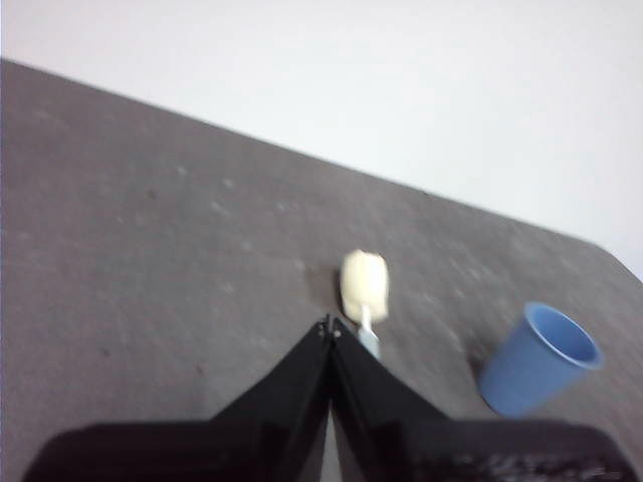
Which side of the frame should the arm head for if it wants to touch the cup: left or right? right
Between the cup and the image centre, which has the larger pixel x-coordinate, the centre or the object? the object
